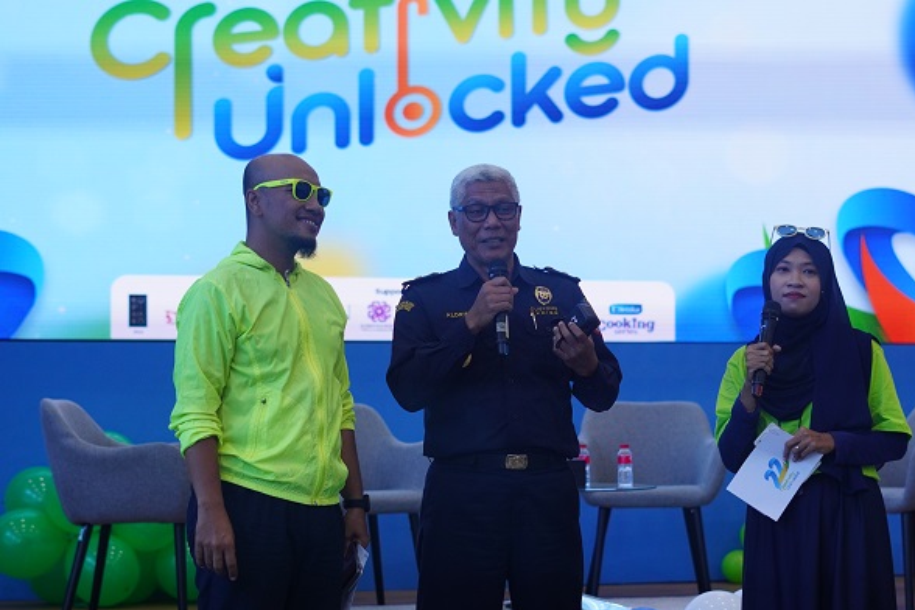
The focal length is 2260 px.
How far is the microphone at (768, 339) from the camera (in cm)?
568.0
